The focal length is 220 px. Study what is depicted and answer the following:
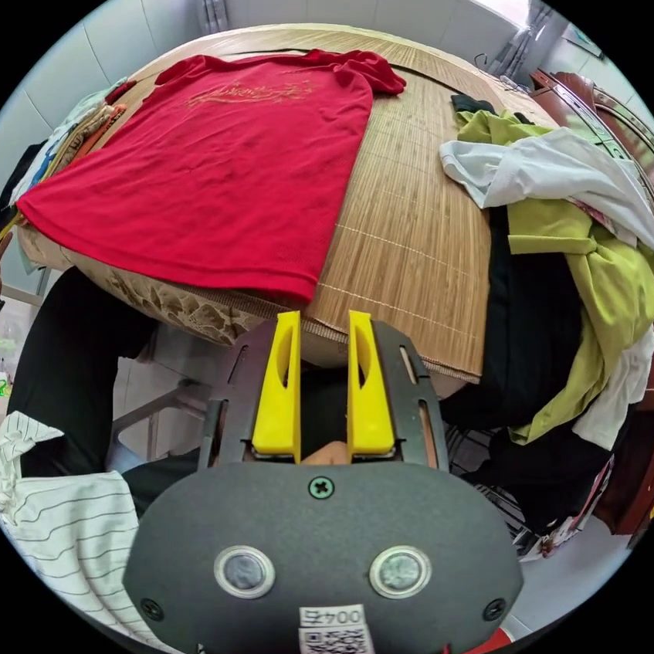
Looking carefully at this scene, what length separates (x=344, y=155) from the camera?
21.9 centimetres

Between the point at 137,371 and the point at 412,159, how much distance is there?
3.801 feet

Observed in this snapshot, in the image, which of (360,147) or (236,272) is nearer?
(236,272)

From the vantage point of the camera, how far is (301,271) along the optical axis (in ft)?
0.619

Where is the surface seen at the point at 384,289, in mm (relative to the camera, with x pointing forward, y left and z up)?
(201, -55, 36)

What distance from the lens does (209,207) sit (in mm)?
196

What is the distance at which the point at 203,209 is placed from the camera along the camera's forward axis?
19.5 centimetres

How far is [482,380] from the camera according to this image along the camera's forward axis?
0.629 ft

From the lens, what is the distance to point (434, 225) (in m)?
0.219

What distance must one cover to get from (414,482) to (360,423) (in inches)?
1.03

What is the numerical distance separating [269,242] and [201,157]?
19.0 centimetres

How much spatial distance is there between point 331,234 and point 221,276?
0.113 m

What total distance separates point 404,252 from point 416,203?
0.256 ft

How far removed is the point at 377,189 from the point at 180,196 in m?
0.239

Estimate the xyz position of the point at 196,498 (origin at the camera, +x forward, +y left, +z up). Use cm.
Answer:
(3.9, 3.4, -4.4)

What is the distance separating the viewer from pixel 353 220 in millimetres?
213

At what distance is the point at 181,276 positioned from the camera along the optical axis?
18.3cm

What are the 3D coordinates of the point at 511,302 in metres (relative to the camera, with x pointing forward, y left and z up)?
(0.203, -0.222, 0.030)

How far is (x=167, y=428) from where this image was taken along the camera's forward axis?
68.7 cm
